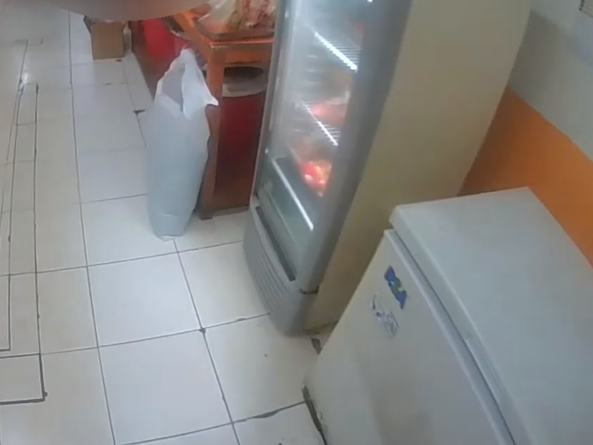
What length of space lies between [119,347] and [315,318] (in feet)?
2.342

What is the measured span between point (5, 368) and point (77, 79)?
207.6 cm

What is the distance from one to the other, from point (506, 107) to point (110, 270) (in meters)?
1.559

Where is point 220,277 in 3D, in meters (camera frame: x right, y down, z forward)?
(-0.308, 0.230, 1.779)

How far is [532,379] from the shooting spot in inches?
26.19

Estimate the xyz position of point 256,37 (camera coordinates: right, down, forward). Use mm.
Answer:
(-128, -687, 1527)

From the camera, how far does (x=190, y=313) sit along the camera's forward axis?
1.606 m

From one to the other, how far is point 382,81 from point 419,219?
1.022ft

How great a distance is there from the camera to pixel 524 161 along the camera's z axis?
1.147 meters

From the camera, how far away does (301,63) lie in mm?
1346

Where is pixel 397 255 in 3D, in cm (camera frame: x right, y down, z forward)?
(23.1, 7.7, 96.4)

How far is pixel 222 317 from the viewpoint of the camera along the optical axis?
64.19 inches

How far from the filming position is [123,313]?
1.538m

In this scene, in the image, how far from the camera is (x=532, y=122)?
3.623ft

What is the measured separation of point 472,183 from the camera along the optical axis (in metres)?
1.279

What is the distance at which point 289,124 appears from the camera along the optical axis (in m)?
1.499
